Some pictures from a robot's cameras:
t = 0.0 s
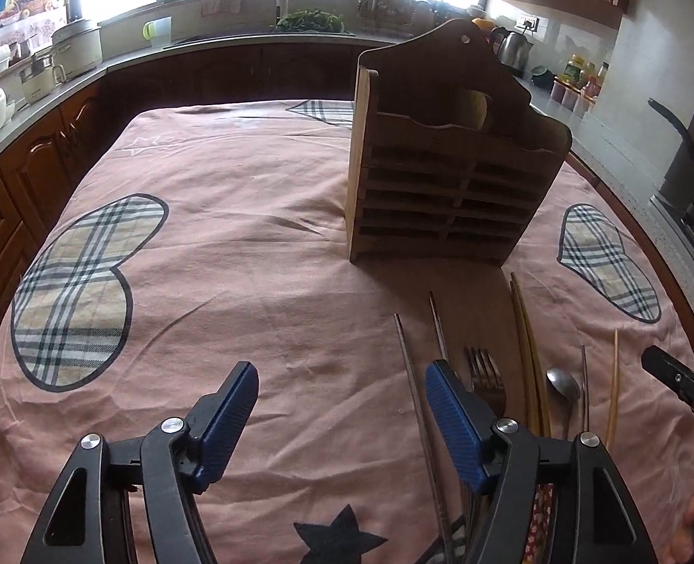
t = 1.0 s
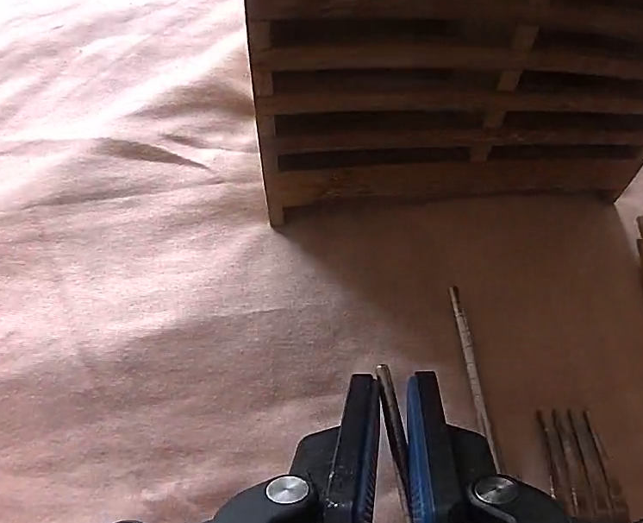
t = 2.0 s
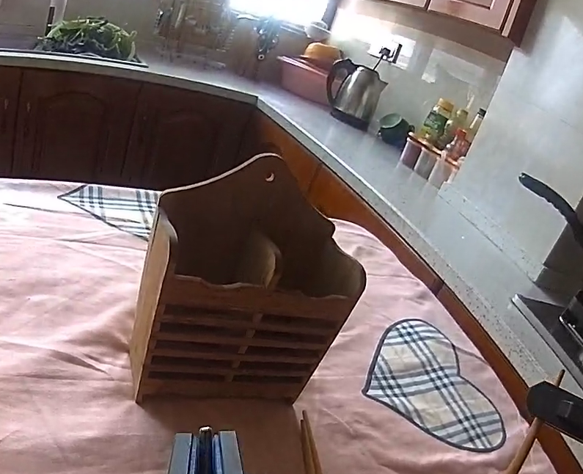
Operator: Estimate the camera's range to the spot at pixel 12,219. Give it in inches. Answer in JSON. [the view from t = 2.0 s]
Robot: {"estimate_in": 17.1}
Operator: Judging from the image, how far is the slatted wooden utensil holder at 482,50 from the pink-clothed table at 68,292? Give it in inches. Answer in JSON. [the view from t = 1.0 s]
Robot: {"estimate_in": 5.6}
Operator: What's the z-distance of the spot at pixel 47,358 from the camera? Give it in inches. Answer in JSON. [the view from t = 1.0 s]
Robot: {"estimate_in": 5.8}
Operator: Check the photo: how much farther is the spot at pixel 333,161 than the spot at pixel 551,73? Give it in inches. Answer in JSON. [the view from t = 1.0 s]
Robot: {"estimate_in": 1.0}
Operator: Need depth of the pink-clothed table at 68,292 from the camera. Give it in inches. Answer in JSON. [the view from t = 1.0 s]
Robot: {"estimate_in": 6.3}
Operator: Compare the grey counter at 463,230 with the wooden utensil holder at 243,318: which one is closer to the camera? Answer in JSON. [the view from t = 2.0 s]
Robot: {"estimate": "wooden utensil holder"}
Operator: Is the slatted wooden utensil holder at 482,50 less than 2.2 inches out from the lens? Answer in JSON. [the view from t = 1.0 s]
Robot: {"estimate": false}
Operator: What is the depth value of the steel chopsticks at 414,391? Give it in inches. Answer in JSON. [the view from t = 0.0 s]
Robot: {"estimate_in": 6.7}
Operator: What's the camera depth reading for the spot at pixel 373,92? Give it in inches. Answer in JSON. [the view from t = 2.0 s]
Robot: {"estimate_in": 60.9}
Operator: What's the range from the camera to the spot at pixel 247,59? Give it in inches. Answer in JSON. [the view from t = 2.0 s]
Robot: {"estimate_in": 66.7}
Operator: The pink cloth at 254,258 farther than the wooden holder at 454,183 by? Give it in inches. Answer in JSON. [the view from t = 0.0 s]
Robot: {"estimate_in": 1.4}
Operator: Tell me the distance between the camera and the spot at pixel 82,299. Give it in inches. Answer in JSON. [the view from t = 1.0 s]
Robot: {"estimate_in": 6.2}
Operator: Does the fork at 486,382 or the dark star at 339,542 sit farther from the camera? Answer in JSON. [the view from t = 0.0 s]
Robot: {"estimate": "fork"}
